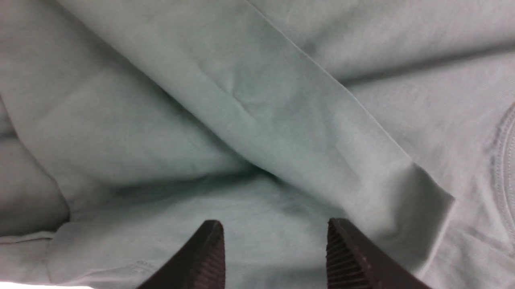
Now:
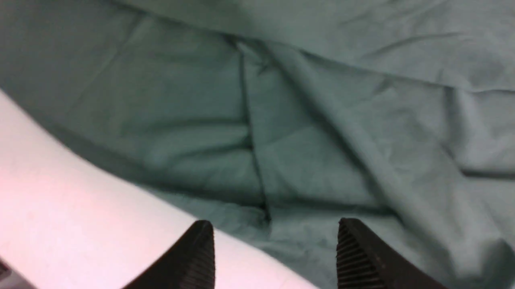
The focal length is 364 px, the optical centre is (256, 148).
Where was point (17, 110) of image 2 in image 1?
out of view
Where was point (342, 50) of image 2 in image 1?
out of view
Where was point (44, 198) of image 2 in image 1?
out of view
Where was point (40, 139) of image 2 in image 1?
out of view
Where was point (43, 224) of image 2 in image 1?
out of view
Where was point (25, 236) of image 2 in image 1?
out of view
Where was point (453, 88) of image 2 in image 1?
out of view
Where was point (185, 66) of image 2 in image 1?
out of view
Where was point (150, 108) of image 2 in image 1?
out of view
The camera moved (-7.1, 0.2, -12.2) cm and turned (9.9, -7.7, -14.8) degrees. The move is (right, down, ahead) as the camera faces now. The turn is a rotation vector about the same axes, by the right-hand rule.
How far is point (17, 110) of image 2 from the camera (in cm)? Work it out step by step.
In image 1: out of view, so can't triangulate
Depth: about 35.7 cm
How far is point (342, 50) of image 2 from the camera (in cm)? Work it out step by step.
In image 1: out of view, so can't triangulate
Depth: about 34.3 cm
